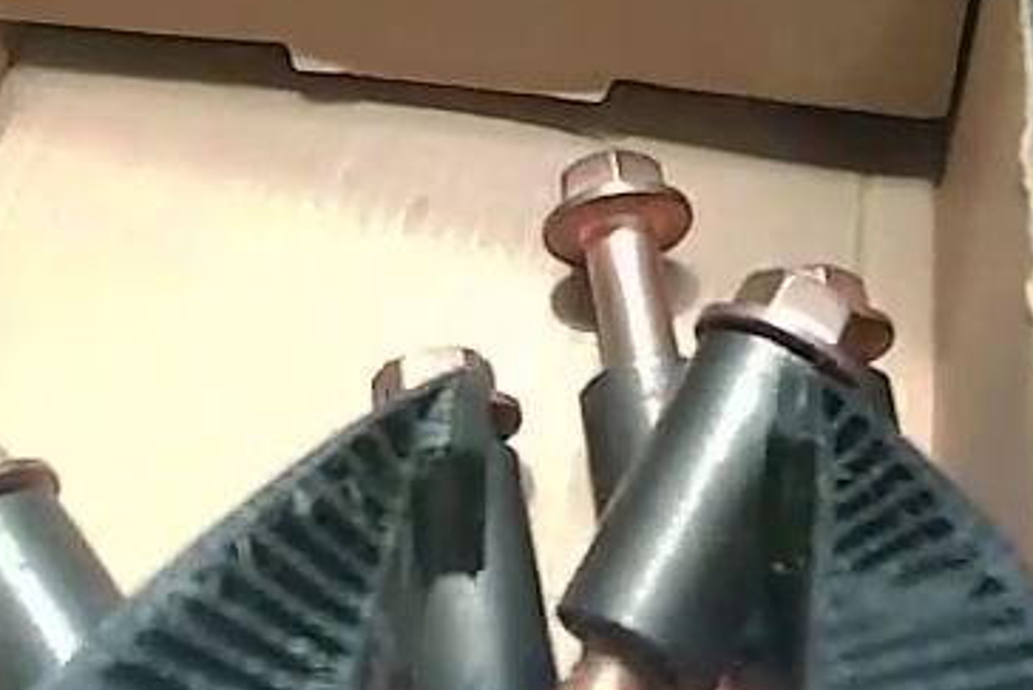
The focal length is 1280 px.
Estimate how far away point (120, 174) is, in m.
0.20
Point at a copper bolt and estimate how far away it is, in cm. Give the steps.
Position in the image: (617, 220)
Endpoints: (602, 361), (624, 152)
Apparent size = √((624 - 602)² + (361 - 152)²) = 210 px
True size ≈ 2.8 cm
Distance from the camera = focal length × true size / apparent size = 1280 × 2.8 / 210 = 17.1 cm
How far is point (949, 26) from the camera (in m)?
0.17
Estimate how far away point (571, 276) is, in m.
0.18
